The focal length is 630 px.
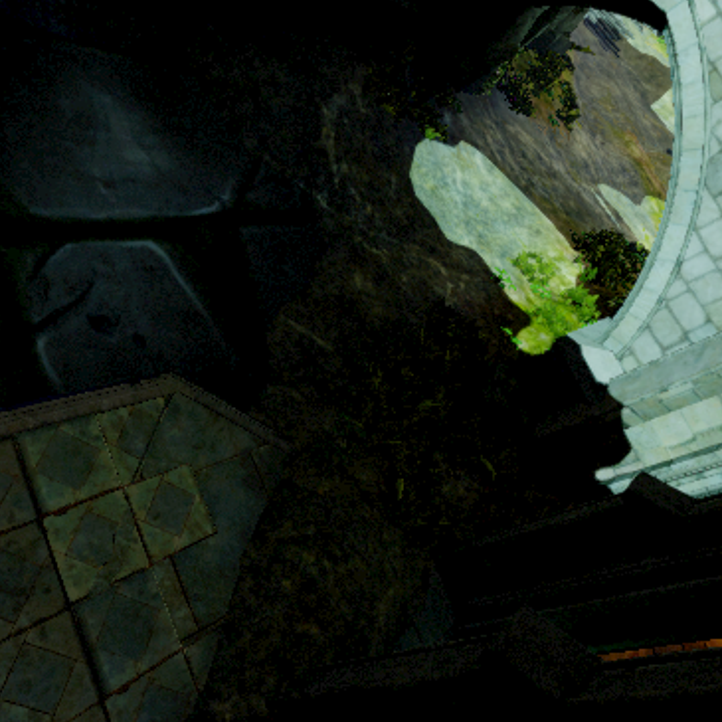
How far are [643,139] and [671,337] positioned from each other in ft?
77.2

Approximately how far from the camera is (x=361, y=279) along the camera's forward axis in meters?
10.7

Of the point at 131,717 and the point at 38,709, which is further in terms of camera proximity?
the point at 131,717

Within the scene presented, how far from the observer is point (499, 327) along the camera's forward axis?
474 inches

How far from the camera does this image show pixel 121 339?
24.0ft

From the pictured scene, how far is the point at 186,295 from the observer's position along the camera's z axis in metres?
8.20

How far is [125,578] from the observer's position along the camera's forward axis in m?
6.00

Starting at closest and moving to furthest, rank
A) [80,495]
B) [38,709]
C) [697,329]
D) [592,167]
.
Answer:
[38,709]
[80,495]
[697,329]
[592,167]

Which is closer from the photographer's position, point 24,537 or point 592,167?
point 24,537

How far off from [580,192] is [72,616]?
750 inches

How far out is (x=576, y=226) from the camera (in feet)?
57.0

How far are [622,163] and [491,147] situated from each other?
471 inches

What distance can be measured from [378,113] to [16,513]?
1008cm

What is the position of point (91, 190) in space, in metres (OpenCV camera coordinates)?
(-3.39, -2.18, 7.84)

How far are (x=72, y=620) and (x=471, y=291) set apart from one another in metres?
9.03

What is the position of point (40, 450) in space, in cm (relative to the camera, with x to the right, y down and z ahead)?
(-295, 79, 589)

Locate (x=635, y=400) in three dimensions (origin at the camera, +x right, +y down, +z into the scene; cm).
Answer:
(416, 55, 964)

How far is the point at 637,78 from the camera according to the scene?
34.4m

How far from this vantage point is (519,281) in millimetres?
13700

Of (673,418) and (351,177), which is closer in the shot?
(673,418)

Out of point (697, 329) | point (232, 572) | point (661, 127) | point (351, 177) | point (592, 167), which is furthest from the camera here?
point (661, 127)

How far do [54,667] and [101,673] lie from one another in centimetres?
39

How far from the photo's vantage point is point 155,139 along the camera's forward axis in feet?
29.4
